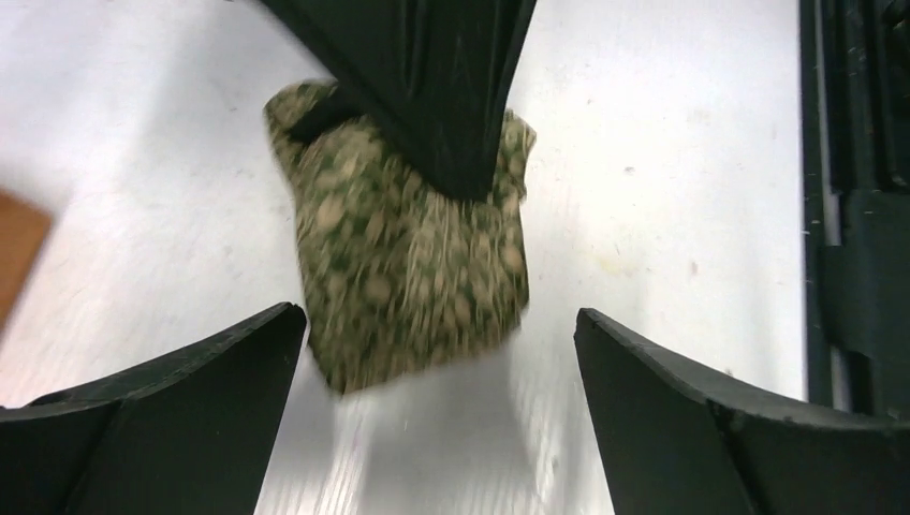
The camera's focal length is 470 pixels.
**Question:** how far the fabric located at (412, 256) from gripper fingers
Options: 23 mm | 41 mm
**Answer:** 41 mm

